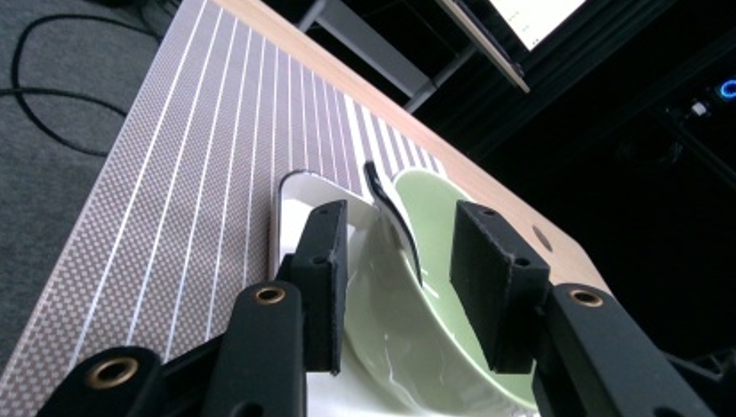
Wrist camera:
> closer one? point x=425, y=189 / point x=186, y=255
point x=186, y=255
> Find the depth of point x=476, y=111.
about 2614 millimetres
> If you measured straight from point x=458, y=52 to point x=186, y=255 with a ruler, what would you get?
about 2261 millimetres
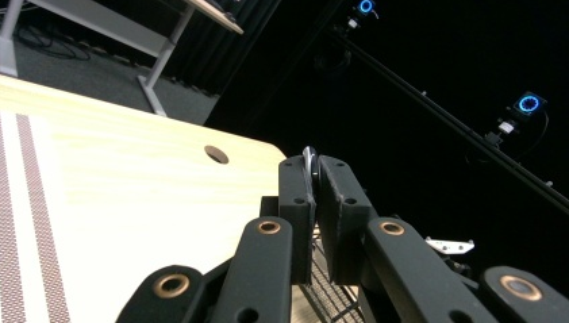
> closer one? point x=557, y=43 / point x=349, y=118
point x=557, y=43
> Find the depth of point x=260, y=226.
about 71 millimetres
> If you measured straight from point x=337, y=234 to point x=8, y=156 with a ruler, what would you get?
about 330 millimetres
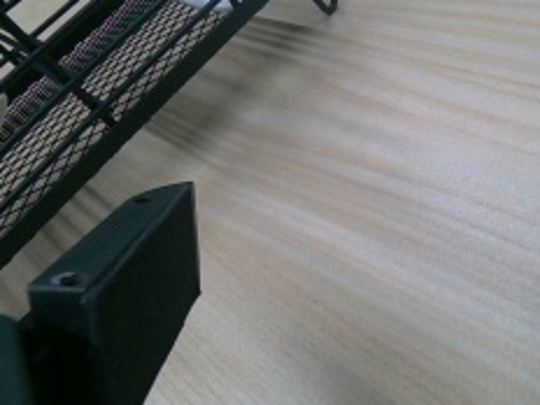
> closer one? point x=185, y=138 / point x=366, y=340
point x=366, y=340
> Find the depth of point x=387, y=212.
about 135 millimetres
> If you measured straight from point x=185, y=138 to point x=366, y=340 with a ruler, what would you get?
about 108 millimetres
